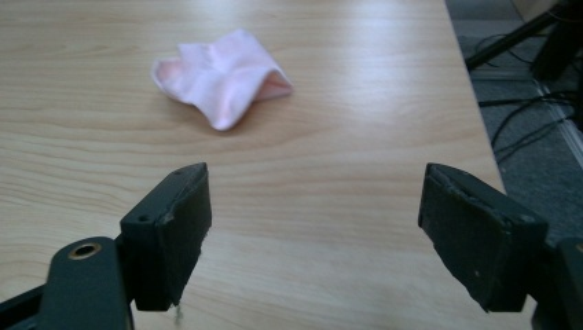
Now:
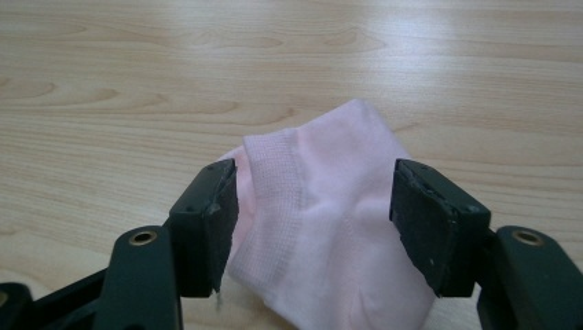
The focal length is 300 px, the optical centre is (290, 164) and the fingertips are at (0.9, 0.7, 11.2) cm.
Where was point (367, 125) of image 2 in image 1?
[244, 38]
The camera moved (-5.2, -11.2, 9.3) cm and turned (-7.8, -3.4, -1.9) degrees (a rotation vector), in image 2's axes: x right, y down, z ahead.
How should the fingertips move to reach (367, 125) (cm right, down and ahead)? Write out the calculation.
In image 1: (244, 38)
Lens distortion: small
With the camera's turn undone = (244, 38) rotated by (7.8, 3.4, 1.9) degrees = (265, -13)
Disparity in y = -13 - 125 = -138 px
Pixels from centre = -13 - 164 = -177 px
Depth = (focal length * move down - pixels from centre * move ahead) / disparity = (300 * (-11.2) - (-177) * 9.3) / (-138) = (-3360 - (-1646.1)) / (-138) = -1713.9 / (-138) = 12.4 cm
Right of the camera = (x - centre x) * depth / focal length = (367 - 290) * 12.4 / 300 = 3.2 cm
Down from the camera = (y - centre y) * depth / focal length = (125 - 164) * 12.4 / 300 = -1.6 cm
Offset = (right, down, depth) - fingertips = (3.2, -1.6, 12.4) - (0.9, 0.7, 11.2) = (2.3, -2.3, 1.2) cm
Between the fingers? no
